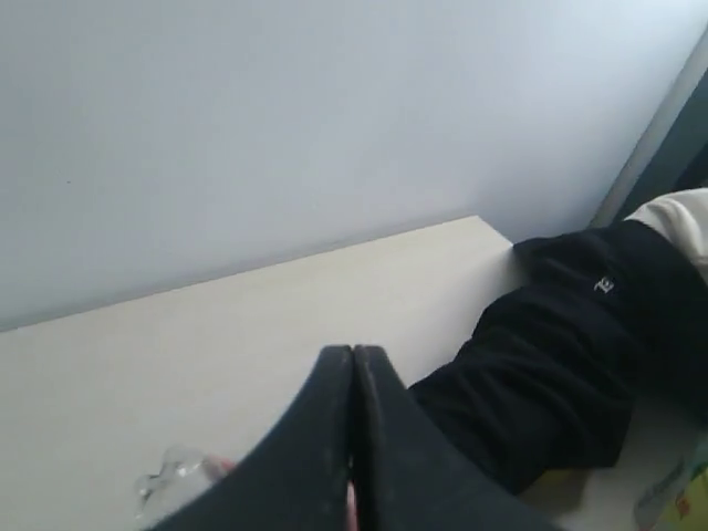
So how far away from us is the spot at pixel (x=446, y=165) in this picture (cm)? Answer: approximately 86.1 cm
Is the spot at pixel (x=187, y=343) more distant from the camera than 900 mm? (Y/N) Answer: N
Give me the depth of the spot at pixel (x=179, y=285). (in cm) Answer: approximately 69.6 cm
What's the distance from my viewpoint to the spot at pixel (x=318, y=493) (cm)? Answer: approximately 6.5 cm
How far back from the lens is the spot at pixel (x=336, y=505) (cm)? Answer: approximately 6.3 cm
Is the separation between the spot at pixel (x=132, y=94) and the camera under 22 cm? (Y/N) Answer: N
